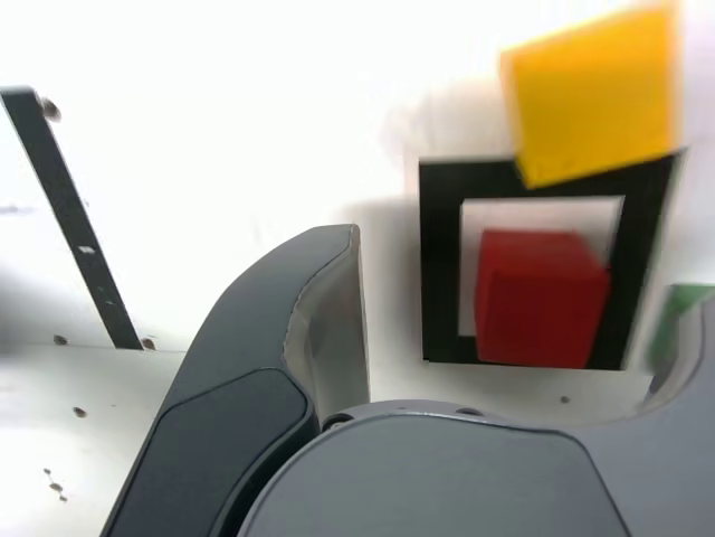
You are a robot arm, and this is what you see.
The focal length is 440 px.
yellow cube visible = Y
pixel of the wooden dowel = not in frame
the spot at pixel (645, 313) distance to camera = 194 millimeters
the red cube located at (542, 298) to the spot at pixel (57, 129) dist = 226 millimeters
